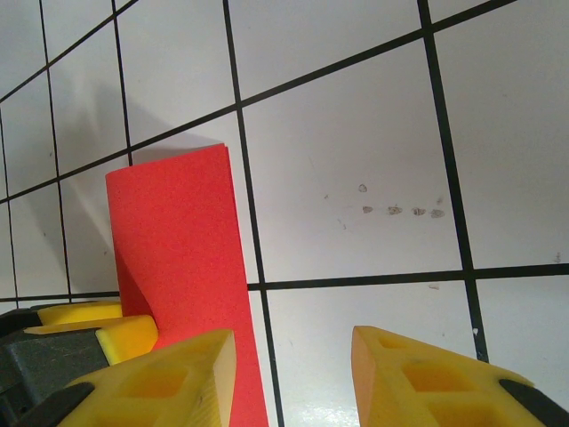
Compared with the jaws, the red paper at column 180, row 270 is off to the left.
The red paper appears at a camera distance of 21.1 cm.
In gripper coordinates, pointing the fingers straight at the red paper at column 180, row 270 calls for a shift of 6.5 cm to the left and 5.1 cm down.
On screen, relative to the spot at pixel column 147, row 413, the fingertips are higher.
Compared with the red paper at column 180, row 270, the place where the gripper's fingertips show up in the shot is lower.
